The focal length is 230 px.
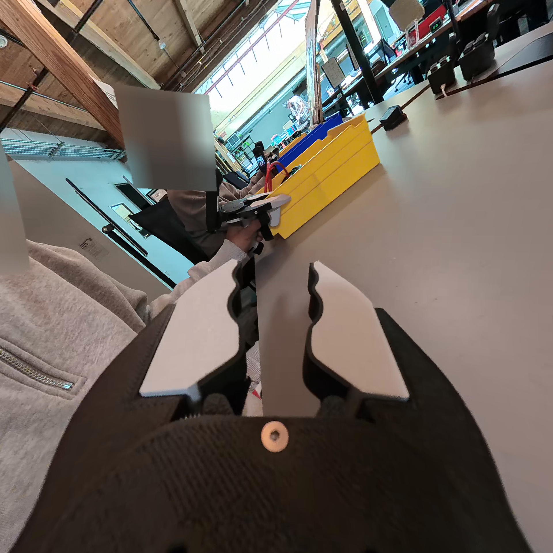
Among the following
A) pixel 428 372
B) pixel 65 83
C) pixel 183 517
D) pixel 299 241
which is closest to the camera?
pixel 183 517

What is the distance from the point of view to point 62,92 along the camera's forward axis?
141.67 inches

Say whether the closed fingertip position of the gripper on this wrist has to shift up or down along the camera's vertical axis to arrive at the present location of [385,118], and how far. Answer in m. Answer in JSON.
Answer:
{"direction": "up", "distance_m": 0.416}

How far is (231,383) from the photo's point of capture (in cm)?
7.3

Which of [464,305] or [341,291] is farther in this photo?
[464,305]

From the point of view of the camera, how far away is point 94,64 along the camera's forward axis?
11.957 ft

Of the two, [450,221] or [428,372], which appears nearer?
[428,372]

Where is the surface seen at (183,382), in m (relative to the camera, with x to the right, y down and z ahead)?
(-0.026, 0.030, 0.065)

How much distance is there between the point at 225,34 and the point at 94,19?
2832 mm

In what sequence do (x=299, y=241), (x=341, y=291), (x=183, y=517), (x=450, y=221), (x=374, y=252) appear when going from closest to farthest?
(x=183, y=517) → (x=341, y=291) → (x=450, y=221) → (x=374, y=252) → (x=299, y=241)

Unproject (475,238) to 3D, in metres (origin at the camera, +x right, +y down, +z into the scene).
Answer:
(0.179, -0.034, 0.209)

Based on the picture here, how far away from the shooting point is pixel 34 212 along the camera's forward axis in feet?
11.10

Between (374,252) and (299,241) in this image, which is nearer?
(374,252)

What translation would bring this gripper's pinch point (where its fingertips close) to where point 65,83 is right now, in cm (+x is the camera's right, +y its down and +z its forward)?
(-135.0, -123.2, 134.1)

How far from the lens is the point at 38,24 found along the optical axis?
1.36 metres

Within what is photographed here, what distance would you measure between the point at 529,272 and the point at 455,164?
0.22 meters

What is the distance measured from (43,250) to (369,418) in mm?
443

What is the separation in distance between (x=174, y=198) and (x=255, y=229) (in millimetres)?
762

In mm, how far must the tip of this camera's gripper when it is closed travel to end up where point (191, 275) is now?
380

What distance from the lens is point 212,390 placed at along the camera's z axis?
0.220 feet

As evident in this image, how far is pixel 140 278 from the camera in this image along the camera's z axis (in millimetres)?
3984

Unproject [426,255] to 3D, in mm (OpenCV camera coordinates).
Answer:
(150, -21, 232)

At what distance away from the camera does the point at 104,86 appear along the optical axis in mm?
1544

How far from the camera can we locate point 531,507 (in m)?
0.10

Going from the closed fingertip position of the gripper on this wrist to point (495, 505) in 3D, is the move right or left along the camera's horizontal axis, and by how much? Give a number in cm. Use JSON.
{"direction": "right", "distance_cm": 4.3}

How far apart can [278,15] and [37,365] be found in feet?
24.05

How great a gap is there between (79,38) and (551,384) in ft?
17.28
